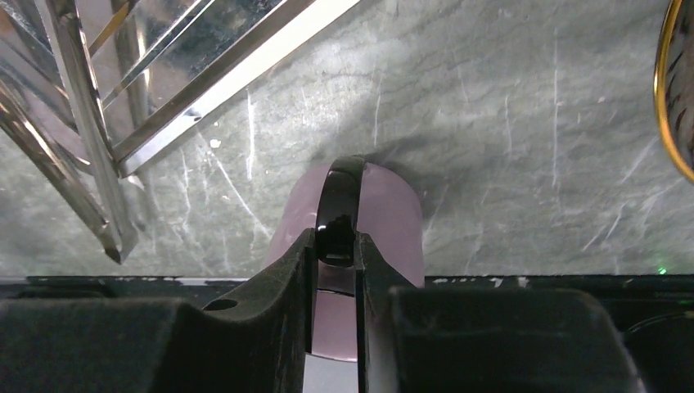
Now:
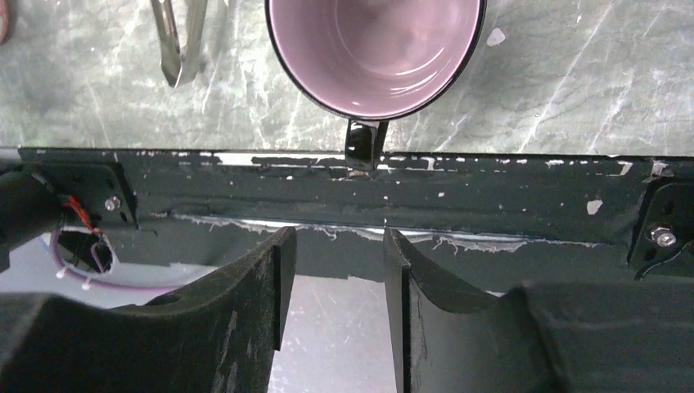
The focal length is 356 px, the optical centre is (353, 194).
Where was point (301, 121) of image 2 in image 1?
[233, 259]
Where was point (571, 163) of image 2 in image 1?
[453, 280]
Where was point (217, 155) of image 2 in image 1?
[178, 280]
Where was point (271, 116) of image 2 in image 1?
[209, 256]
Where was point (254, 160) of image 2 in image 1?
[206, 282]
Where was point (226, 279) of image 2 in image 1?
on the gripper
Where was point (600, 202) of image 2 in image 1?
hidden
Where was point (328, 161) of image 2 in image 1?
hidden
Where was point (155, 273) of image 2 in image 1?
hidden
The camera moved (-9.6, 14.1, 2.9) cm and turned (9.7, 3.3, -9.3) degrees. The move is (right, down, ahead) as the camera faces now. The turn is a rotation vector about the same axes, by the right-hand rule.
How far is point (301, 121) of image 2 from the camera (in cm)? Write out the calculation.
Match in image 1: (233, 259)
Lens distortion: small
Corrected for the turn = (233, 259) rotated by (-9.7, -3.3, 9.3) degrees = (189, 302)
Shift in y = 302 − 121 = 181 px
Pixels from centre = 302 − 194 = 108 px
Depth = (focal length × move down − pixels from centre × move ahead) ÷ shift = (356 × 14.1 − 108 × 2.9) ÷ 181 = (5019.6 − 313.2) ÷ 181 = 4706.4 ÷ 181 = 26.0 cm
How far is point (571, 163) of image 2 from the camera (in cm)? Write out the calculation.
Match in image 1: (453, 280)
Lens distortion: small
Corrected for the turn = (453, 280) rotated by (-9.7, -3.3, 9.3) degrees = (416, 360)
Shift in y = 360 − 163 = 197 px
Pixels from centre = 360 − 194 = 166 px
Depth = (focal length × move down − pixels from centre × move ahead) ÷ shift = (356 × 14.1 − 166 × 2.9) ÷ 197 = (5019.6 − 481.4) ÷ 197 = 4538.2 ÷ 197 = 23.0 cm
